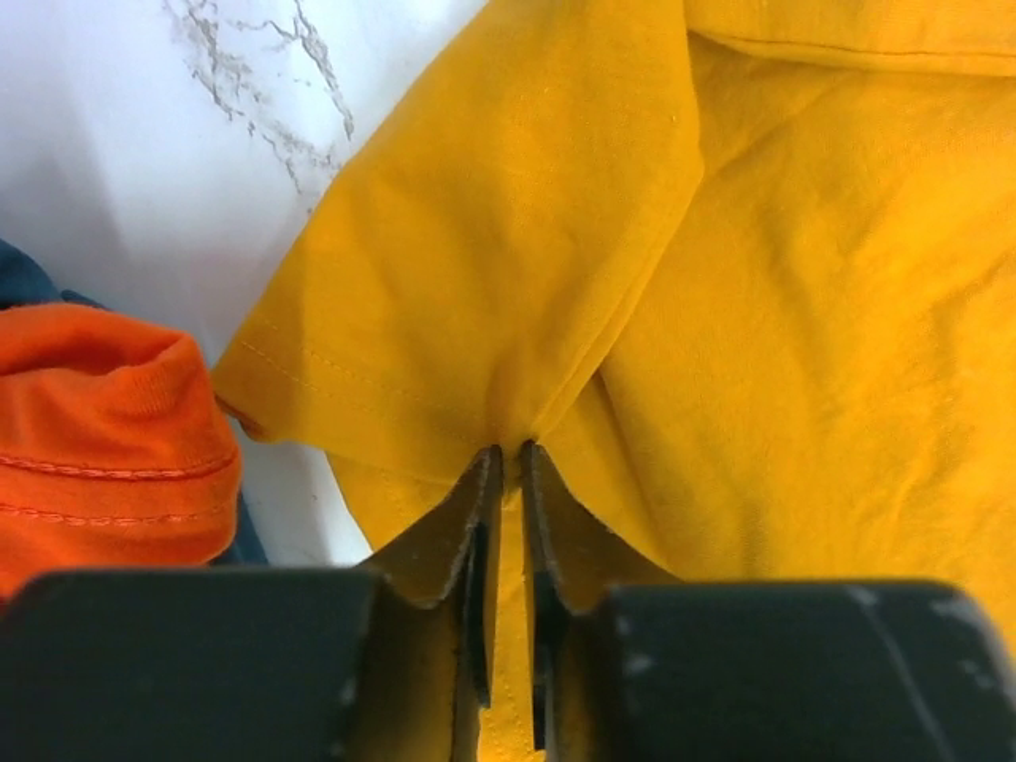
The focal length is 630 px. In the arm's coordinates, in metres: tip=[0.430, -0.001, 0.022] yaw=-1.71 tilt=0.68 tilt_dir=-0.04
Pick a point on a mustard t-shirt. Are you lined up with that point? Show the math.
Mustard t-shirt: pixel (692, 245)
Where the gripper would land if it went straight down: (511, 456)
Error right in the image ≈ 0.041 m
Error up in the image ≈ 0.050 m
Image right, in the arm's axes = (cos(yaw), sin(yaw)) = (cos(-1.71), sin(-1.71)) = (-0.139, -0.990)
Image up, in the arm's axes = (-sin(yaw), cos(yaw)) = (0.990, -0.139)
Move = error right * image right + error up * image up = 0.041 * (-0.139, -0.990) + 0.050 * (0.990, -0.139) = (0.044, -0.048) m
Goal = tip + move = (0.430, -0.001) + (0.044, -0.048) = (0.474, -0.049) m
Length of the move = sqrt(0.044^2 + (-0.048)^2) = 0.065 m
Lined up (within 0.02 m)? 0.065 >= 0.02, so no
